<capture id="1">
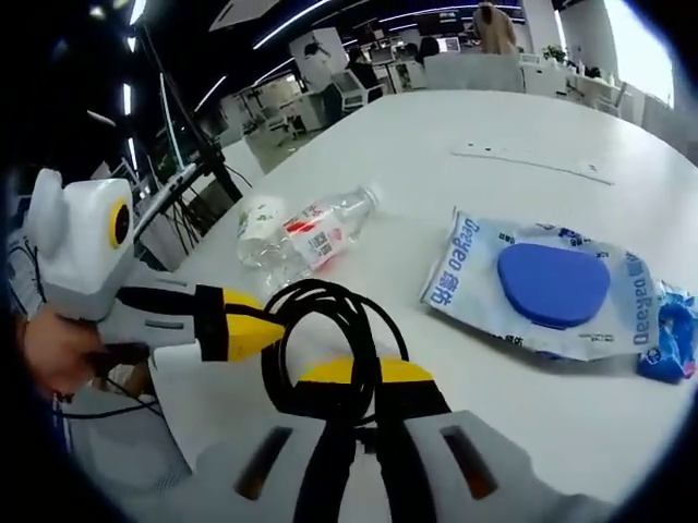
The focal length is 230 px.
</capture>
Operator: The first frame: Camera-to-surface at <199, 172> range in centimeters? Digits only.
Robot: 46.7
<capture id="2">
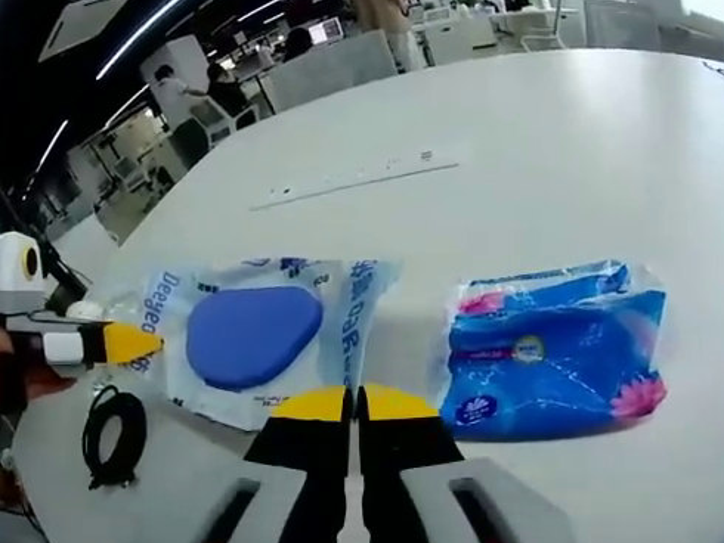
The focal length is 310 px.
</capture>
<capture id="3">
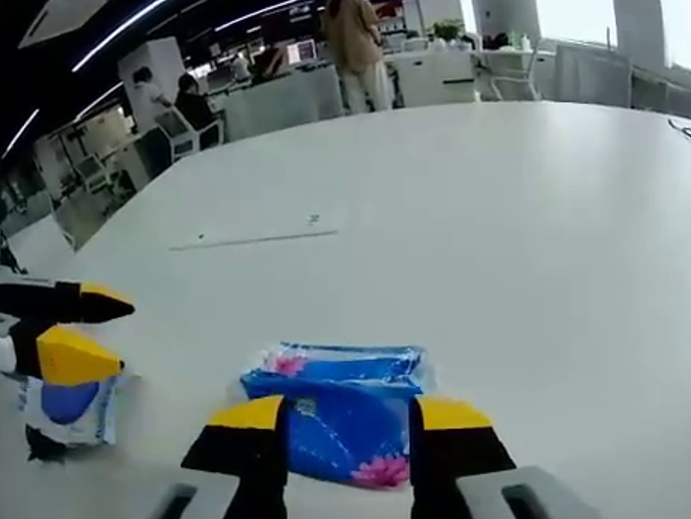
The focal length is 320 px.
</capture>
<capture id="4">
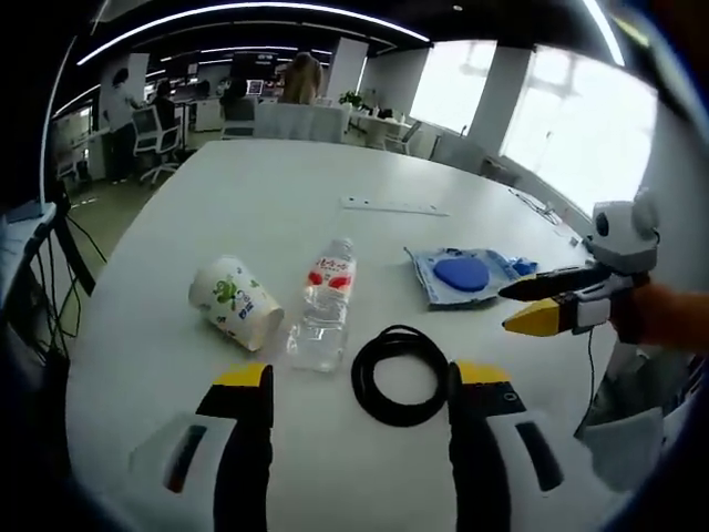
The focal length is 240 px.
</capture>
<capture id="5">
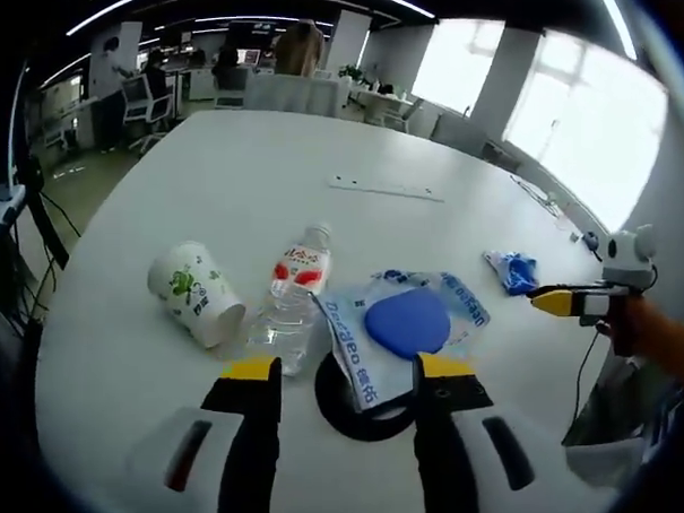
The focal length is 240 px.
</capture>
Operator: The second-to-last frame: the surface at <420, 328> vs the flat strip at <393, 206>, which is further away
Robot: flat strip at <393, 206>
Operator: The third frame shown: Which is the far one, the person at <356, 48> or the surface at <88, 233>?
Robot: surface at <88, 233>
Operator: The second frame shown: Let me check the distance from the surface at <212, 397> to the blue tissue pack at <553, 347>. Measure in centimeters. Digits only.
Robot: 20.4
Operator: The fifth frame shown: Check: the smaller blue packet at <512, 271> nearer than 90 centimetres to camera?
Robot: yes
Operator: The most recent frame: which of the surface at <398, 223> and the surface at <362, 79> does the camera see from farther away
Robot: surface at <362, 79>
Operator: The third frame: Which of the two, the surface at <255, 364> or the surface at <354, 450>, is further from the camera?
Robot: surface at <255, 364>
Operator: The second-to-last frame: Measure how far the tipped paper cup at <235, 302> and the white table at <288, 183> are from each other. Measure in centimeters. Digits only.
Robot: 40.9
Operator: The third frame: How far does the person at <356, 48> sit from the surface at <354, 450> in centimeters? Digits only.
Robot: 260.0
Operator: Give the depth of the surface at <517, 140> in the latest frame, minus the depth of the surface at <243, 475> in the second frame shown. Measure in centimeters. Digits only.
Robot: 186.3
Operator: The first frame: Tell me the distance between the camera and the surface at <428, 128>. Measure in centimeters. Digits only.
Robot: 44.1
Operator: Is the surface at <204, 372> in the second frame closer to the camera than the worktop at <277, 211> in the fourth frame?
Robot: yes
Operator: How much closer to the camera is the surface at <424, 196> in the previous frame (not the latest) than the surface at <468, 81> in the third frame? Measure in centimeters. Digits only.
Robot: 365.4
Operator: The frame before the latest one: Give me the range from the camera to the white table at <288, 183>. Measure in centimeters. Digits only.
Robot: 51.8
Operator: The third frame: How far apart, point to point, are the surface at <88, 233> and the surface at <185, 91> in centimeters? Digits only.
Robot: 231.3
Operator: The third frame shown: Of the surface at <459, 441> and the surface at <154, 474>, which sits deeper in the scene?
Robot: surface at <154, 474>
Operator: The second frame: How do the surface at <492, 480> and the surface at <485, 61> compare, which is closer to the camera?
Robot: surface at <492, 480>
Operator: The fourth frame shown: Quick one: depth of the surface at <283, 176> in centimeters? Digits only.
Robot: 54.1
